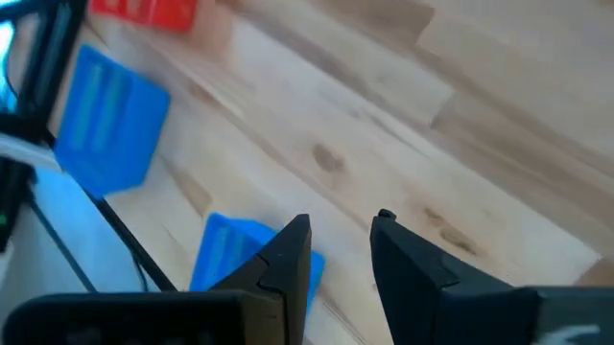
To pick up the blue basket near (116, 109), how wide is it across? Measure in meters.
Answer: 0.116 m.
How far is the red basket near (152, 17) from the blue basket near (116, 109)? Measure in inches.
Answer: 4.5 in.
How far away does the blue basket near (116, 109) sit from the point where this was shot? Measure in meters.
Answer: 0.361 m.
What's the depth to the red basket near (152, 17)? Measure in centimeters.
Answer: 32.7 cm.
